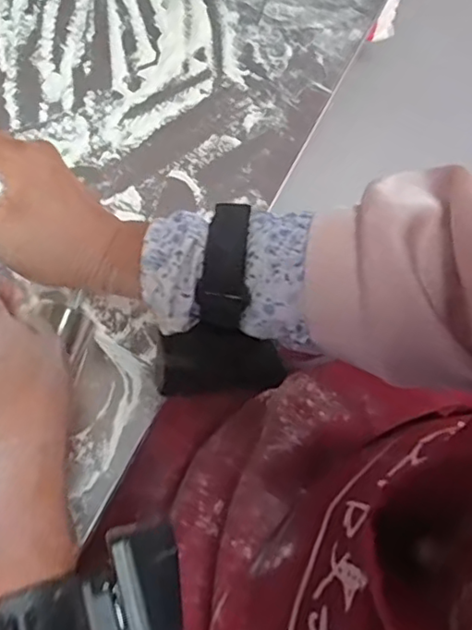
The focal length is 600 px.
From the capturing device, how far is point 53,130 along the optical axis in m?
0.462

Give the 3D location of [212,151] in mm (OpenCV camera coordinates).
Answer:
(-19, -135, 478)

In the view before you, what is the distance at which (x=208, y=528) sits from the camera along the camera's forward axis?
18.45 inches

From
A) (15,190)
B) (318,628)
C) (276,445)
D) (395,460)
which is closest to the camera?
(15,190)

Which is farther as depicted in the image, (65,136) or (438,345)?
(65,136)

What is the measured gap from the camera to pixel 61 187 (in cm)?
30.8

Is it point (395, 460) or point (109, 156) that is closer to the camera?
point (395, 460)

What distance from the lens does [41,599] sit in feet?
0.798

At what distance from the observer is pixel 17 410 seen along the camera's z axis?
0.903ft

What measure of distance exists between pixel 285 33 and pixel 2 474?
460mm

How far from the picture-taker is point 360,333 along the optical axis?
30.8 centimetres

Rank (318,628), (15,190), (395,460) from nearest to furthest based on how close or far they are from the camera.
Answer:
(15,190) → (318,628) → (395,460)

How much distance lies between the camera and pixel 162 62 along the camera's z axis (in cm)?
50.3

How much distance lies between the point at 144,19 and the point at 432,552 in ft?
1.560

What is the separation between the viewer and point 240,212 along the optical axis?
1.083 ft

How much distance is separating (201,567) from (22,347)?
23.4 centimetres

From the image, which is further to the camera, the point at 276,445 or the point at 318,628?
the point at 276,445

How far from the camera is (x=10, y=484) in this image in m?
0.258

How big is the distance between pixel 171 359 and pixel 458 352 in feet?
0.463

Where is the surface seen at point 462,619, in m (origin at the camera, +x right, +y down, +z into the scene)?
(0.070, 0.093, 0.230)

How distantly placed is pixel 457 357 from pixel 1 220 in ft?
0.747

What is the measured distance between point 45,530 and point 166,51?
41.3cm

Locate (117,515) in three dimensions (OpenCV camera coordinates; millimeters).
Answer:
(-98, 154, 516)
